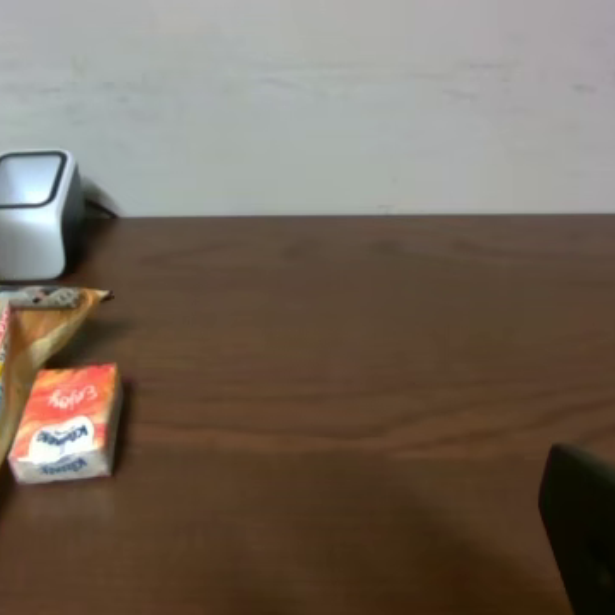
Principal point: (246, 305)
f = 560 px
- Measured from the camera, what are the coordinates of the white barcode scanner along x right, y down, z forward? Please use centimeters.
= -19.3, -7.1, 47.4
